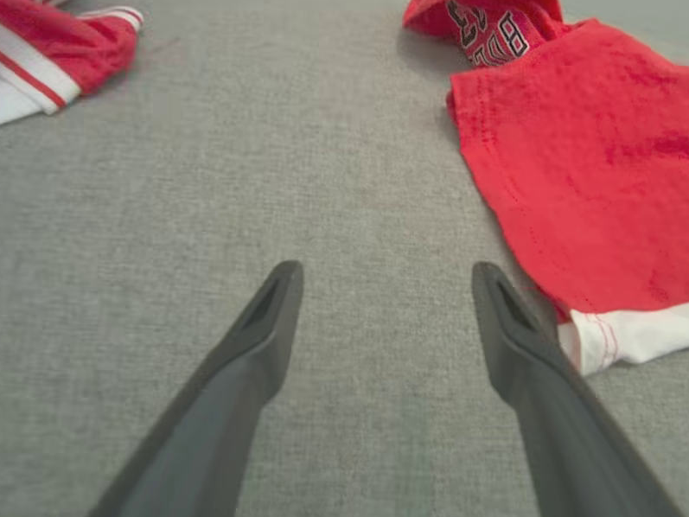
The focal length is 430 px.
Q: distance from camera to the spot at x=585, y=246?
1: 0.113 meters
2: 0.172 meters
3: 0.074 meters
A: 2
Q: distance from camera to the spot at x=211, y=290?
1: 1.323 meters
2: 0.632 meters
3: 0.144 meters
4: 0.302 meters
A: 3
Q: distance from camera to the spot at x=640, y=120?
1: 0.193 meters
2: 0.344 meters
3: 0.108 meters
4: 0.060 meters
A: 1
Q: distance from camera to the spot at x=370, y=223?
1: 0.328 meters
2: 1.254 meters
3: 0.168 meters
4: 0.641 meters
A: 3
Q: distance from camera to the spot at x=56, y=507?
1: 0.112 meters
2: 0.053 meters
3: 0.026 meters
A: 1
